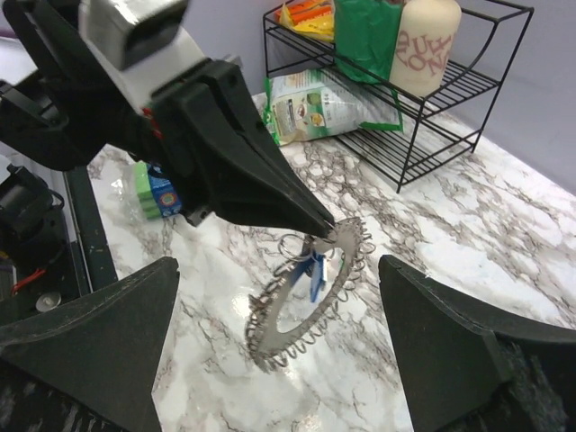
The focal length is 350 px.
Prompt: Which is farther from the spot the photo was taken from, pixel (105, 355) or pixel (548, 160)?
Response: pixel (548, 160)

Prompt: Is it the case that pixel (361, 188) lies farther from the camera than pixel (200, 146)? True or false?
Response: true

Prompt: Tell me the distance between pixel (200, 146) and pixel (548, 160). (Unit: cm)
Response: approx. 64.9 cm

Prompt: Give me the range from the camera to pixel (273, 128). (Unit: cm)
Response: approx. 66.7 cm

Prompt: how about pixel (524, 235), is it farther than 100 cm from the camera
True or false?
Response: false

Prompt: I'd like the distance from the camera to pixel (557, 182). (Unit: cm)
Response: approx. 61.3 cm

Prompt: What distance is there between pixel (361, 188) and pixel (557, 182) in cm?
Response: approx. 34.9 cm

